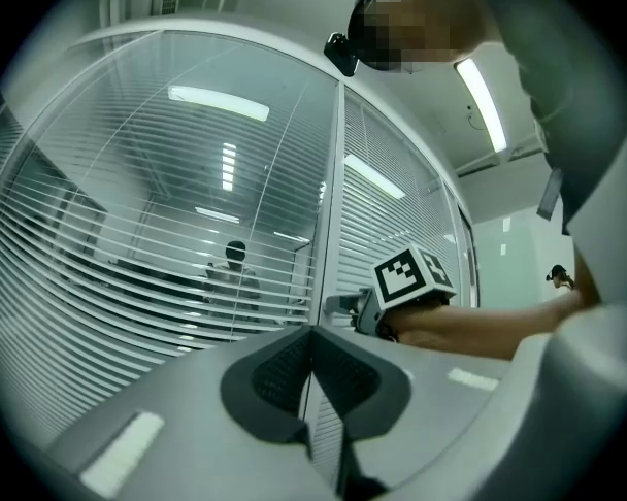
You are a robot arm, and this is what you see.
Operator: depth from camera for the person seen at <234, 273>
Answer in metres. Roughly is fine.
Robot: About 0.26 m
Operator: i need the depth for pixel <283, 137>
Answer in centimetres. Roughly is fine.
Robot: About 38 cm
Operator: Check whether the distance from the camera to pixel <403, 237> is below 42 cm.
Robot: No
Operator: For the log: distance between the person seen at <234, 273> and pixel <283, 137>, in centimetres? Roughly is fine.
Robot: About 39 cm
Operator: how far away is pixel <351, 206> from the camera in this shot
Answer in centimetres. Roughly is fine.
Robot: About 45 cm
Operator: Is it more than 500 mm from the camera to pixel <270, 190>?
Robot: No
